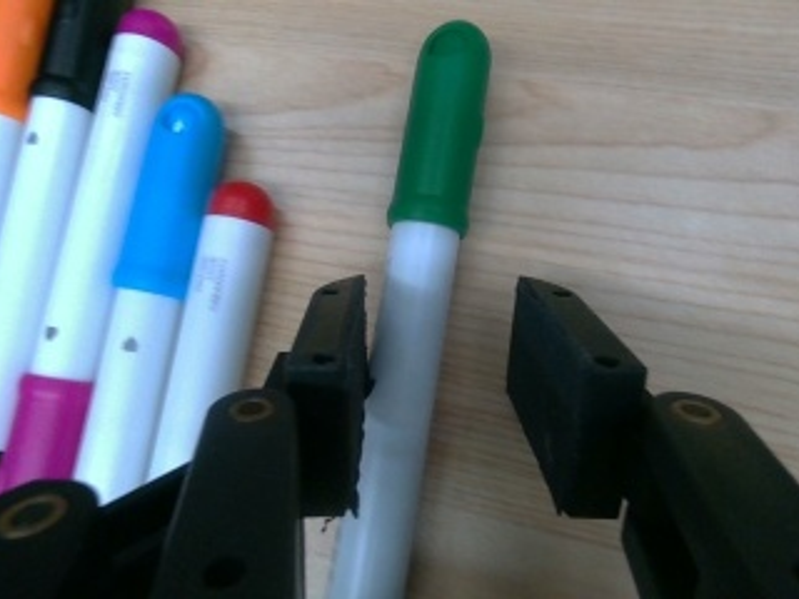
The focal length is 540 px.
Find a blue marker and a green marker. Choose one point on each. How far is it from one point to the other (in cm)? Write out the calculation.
Blue marker: pixel (186, 143), depth ≈ 12.0 cm
Green marker: pixel (443, 128), depth ≈ 11.2 cm
Gap in the image plane ≈ 5.6 cm
Depth gap = 12.0 - 11.2 = 0.8 cm
Total distance = √(gap in the image plane² + depth gap²) = √(5.6² + 0.8²) = 5.7 cm
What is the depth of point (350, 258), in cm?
12.5
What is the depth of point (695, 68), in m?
0.121
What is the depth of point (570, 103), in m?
0.124
